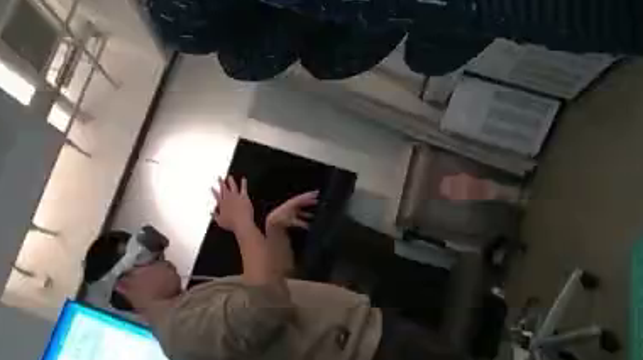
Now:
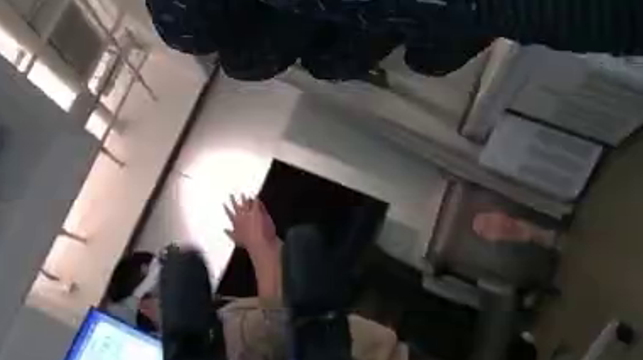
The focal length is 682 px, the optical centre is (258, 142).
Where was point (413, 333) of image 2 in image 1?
[388, 298]
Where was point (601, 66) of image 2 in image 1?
hidden
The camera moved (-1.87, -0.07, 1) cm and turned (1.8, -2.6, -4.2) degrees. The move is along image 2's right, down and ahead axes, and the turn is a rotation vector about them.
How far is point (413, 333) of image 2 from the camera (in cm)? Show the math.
In image 1: (388, 298)
Lens distortion: small
With the camera's turn undone = (388, 298) rotated by (-1.8, 2.6, 4.2) degrees = (409, 333)
Disparity in x = 409 − 413 = -4 px, too small to triangulate
Depth by eye ≈ 284.2 cm
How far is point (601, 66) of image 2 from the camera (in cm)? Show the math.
In image 1: hidden, so can't triangulate
Depth by eye ≈ 289.9 cm
